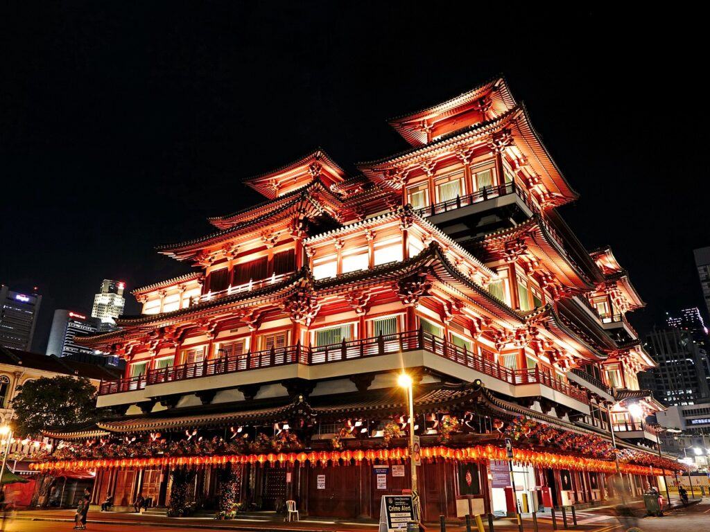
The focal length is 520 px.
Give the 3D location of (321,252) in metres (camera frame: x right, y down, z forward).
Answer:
(-2.32, -0.93, 35.56)

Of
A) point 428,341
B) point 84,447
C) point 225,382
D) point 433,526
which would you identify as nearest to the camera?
point 433,526

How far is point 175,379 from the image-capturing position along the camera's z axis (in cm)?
3466

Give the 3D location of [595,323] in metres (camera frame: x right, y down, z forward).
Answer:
(23.72, 5.65, 50.88)

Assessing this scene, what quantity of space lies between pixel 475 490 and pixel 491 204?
1940 centimetres

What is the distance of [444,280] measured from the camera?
28344 millimetres

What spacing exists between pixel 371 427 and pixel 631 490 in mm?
40221

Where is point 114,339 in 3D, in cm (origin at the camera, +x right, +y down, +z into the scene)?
(-1910, 587, 4097)

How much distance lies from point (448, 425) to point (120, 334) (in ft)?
93.7

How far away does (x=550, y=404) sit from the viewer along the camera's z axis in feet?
115

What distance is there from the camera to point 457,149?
3984 cm

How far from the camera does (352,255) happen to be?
34094 mm

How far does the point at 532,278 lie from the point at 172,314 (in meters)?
26.8

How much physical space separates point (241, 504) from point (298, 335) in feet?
32.3

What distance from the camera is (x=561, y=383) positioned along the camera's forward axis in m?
37.0

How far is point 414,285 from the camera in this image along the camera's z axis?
91.3 feet

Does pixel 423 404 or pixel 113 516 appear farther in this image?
pixel 113 516

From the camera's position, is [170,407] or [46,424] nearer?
[170,407]

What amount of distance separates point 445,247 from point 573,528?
17.1 metres

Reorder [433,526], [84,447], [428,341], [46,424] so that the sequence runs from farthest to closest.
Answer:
1. [46,424]
2. [84,447]
3. [428,341]
4. [433,526]

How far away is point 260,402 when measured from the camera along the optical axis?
1211 inches

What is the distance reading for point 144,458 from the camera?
31875mm
